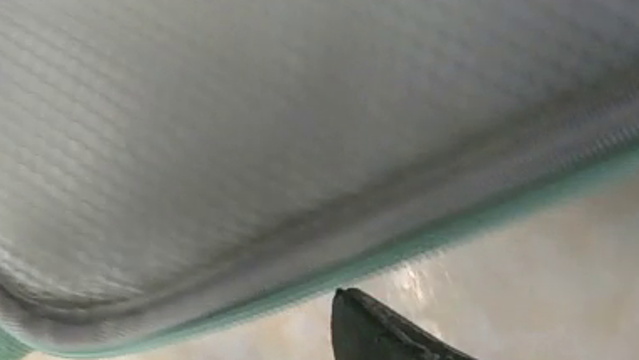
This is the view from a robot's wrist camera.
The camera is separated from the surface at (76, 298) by 6 inches.
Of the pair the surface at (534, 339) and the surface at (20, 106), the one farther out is the surface at (534, 339).
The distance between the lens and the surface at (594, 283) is 7 inches.
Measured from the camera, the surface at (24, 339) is 6 inches away.
